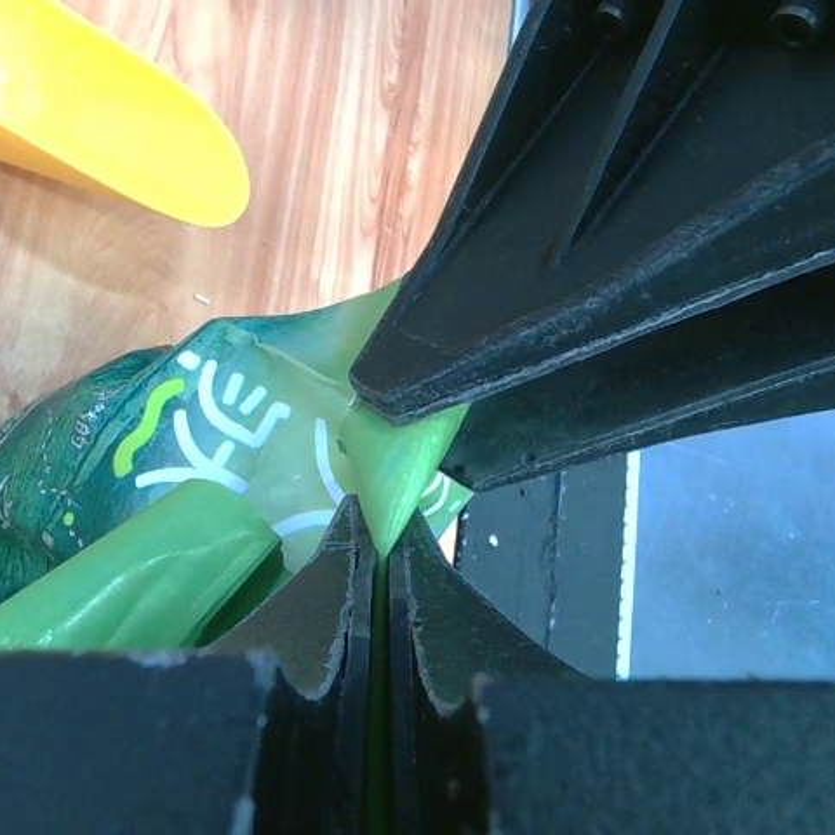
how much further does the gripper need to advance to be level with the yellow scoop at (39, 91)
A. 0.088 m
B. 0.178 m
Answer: B. 0.178 m
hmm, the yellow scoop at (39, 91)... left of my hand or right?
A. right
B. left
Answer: B. left
